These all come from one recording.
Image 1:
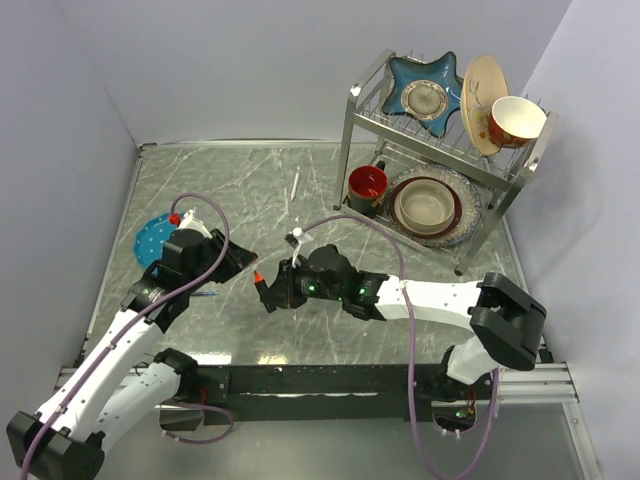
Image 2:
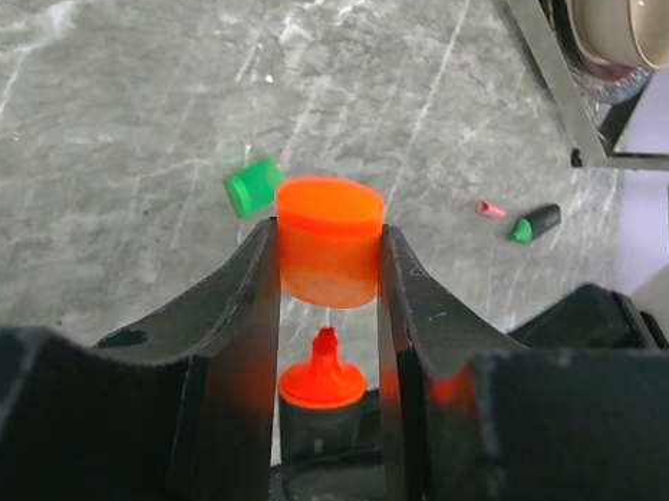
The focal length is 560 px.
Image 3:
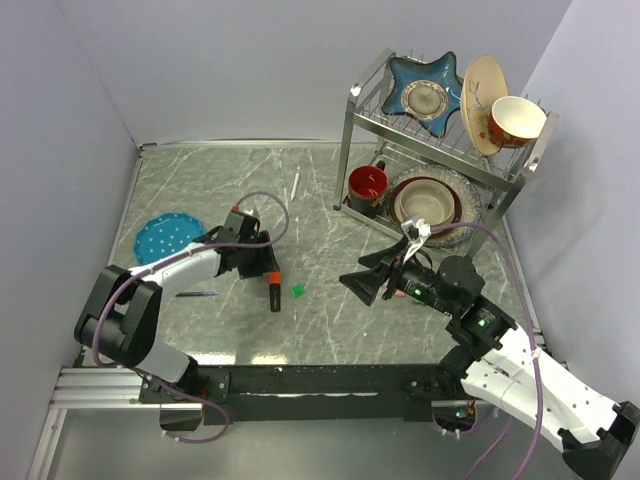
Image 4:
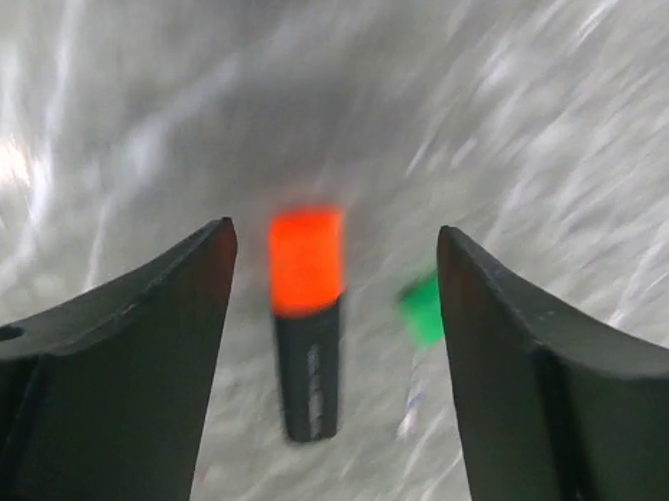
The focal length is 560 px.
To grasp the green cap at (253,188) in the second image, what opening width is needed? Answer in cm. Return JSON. {"result_cm": 3.6}
